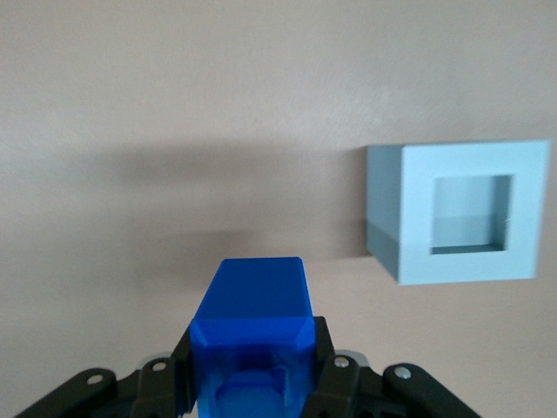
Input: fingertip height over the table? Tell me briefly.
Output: The fingertips are 14.3 centimeters off the table.
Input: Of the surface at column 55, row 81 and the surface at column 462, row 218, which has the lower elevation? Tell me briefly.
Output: The one that's lower is the surface at column 55, row 81.
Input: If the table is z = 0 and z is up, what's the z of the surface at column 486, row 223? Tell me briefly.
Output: Measured up from the table, the surface at column 486, row 223 is at 7.2 centimeters.
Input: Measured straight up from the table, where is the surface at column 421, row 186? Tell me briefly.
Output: Relative to the table, the height of the surface at column 421, row 186 is 8.0 centimeters.
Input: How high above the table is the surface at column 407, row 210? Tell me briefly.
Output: Relative to the table, the height of the surface at column 407, row 210 is 8.0 centimeters.
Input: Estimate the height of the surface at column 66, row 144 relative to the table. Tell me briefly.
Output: Measured up from the table, the surface at column 66, row 144 is at 0.0 centimeters.
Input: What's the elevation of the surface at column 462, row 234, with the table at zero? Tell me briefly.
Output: The surface at column 462, row 234 is 7.1 centimeters above the table.
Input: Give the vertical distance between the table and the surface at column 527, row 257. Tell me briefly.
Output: The surface at column 527, row 257 is 8.2 centimeters above the table.
